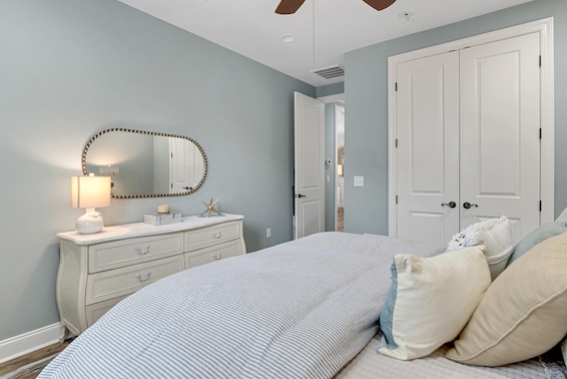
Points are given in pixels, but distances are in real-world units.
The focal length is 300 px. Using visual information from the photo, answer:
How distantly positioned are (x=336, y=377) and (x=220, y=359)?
0.99 ft

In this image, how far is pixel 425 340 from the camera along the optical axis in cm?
82

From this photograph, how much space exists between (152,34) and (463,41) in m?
2.94

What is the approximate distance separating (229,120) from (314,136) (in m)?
1.54

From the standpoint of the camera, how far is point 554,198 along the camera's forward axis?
247 centimetres

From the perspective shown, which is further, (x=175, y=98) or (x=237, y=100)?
(x=237, y=100)

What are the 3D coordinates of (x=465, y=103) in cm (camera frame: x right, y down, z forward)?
(175, -82, 285)

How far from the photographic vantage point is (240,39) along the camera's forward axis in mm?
3269

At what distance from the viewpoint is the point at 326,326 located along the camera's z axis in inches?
34.1

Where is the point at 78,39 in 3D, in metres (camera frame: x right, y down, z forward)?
(-1.58, -1.16, 2.34)

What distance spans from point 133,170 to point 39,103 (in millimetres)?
801

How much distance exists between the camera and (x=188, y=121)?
123 inches

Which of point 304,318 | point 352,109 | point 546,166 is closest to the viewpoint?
point 304,318

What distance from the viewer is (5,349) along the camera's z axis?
2007 millimetres

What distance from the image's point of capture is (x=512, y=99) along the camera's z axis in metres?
2.63

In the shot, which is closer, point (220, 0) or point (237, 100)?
point (220, 0)

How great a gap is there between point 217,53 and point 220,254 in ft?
7.31

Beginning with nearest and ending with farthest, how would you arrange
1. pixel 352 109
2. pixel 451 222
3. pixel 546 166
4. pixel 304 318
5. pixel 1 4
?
pixel 304 318 → pixel 1 4 → pixel 546 166 → pixel 451 222 → pixel 352 109

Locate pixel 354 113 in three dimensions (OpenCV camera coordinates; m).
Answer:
(0.84, -0.89, 3.52)

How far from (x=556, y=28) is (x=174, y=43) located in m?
3.39

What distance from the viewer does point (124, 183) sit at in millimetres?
2624

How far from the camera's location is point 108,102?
2524 mm

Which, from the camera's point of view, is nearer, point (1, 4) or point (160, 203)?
point (1, 4)
